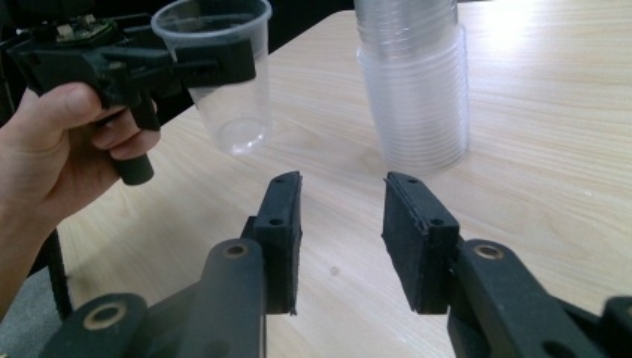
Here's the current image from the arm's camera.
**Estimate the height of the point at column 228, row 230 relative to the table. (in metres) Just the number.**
0.000

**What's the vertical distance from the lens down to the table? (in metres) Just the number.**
0.179

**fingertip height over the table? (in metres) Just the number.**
0.102

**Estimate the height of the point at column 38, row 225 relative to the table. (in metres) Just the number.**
0.082

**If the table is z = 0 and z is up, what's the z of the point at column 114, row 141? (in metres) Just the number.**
0.108

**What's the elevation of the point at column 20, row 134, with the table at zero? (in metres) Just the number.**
0.138

